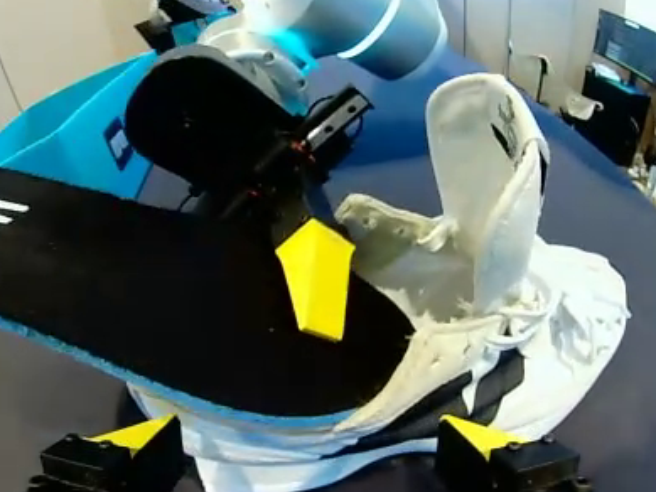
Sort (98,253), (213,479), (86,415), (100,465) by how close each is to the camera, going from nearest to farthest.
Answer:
(100,465)
(98,253)
(213,479)
(86,415)

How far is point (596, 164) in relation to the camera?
0.38 m

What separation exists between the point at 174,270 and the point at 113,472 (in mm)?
56

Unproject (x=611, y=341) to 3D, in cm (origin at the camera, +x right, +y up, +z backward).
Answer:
(15.5, -4.6, -14.4)

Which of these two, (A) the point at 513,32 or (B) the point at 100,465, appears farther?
(A) the point at 513,32

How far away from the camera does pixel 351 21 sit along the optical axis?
21.9 centimetres

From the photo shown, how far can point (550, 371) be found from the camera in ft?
0.47

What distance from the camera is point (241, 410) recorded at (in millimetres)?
79

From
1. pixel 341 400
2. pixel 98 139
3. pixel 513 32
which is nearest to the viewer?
pixel 341 400

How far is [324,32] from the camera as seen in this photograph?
8.98 inches

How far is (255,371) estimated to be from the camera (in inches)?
3.52

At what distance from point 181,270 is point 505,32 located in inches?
92.19

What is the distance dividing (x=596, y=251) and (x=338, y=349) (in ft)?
0.95

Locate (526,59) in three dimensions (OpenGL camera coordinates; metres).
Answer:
(1.096, 1.061, -1.558)

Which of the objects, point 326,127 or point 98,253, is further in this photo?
point 326,127

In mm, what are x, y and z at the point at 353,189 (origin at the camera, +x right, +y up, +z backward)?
(25, 56, -353)

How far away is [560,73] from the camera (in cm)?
183.9

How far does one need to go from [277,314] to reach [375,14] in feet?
0.73

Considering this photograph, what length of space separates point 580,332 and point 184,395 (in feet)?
0.57

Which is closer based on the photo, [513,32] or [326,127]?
[326,127]

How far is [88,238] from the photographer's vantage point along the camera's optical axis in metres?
0.08

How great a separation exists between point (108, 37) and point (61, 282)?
2.77 metres

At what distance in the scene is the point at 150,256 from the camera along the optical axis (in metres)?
0.09
